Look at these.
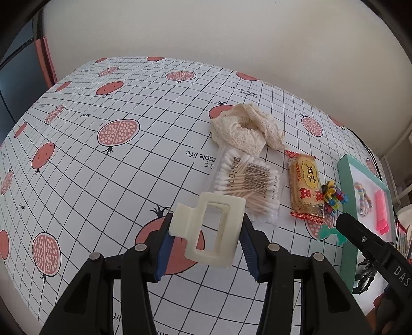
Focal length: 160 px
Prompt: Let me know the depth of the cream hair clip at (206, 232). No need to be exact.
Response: 0.16m

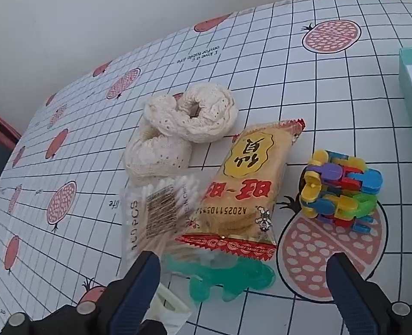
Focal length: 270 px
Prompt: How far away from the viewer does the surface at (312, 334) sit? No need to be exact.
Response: 0.11m

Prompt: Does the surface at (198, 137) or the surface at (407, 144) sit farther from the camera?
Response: The surface at (198, 137)

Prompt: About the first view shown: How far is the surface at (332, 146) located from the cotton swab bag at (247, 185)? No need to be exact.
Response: 0.27m

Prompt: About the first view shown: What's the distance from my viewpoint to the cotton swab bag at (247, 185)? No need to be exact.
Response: 0.16m

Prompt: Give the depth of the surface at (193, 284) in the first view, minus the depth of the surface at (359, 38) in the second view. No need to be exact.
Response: -0.08m

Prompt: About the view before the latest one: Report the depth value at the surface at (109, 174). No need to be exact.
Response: 0.17m

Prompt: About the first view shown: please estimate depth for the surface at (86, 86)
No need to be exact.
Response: 0.29m

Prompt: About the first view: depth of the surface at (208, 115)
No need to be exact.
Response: 0.25m

